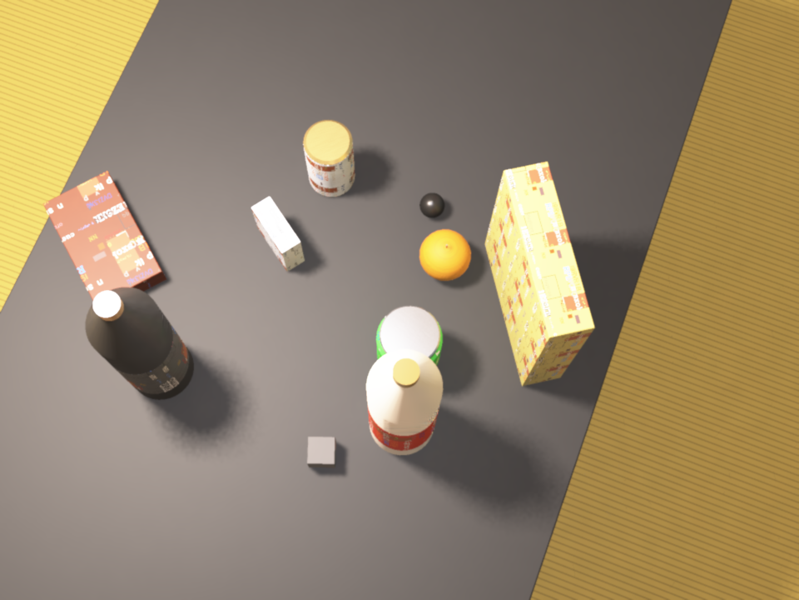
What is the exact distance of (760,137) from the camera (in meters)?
2.558

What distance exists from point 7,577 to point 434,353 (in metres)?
0.625

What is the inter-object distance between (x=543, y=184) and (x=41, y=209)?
5.025ft

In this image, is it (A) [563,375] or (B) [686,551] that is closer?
(A) [563,375]

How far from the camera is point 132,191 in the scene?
1582mm

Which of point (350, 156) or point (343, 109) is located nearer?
point (350, 156)

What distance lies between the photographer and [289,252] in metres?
1.486

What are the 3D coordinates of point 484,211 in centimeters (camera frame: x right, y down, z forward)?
(12.2, -12.7, 158.0)

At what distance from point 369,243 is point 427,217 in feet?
0.298

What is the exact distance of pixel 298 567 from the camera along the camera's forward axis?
4.709 feet

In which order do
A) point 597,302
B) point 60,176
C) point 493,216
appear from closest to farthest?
point 493,216 < point 597,302 < point 60,176

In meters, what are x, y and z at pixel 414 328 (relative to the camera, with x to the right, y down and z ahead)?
(0.019, 0.037, 1.422)

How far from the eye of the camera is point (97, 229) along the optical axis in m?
1.526

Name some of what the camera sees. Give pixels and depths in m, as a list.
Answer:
- block (321,452): 1.443 m
- bottle (404,401): 1.226 m

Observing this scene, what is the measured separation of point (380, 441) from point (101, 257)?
1.514 feet

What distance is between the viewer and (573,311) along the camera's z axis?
1.265 meters

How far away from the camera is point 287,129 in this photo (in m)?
1.613

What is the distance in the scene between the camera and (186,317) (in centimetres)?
153.0
